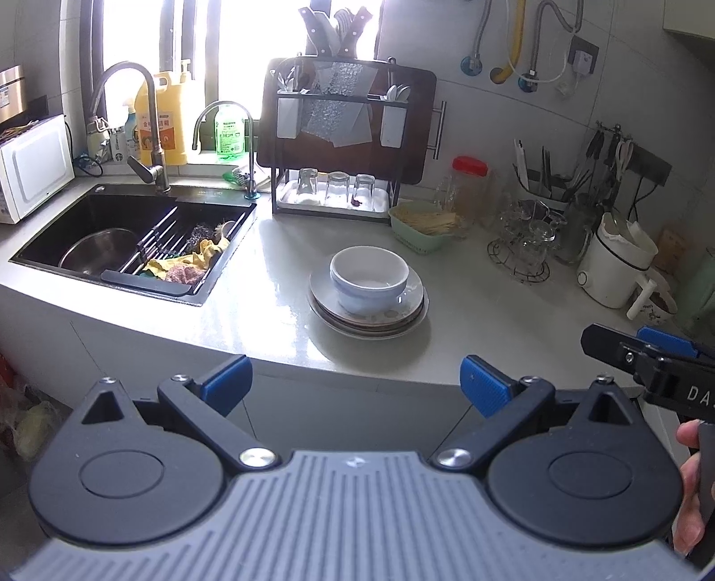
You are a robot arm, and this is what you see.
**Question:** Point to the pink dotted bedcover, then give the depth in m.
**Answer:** I don't see the pink dotted bedcover anywhere in the frame.

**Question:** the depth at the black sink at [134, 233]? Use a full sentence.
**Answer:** The camera depth at the black sink at [134, 233] is 0.899 meters.

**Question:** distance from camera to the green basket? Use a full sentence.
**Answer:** From the lens, the green basket is about 0.713 meters away.

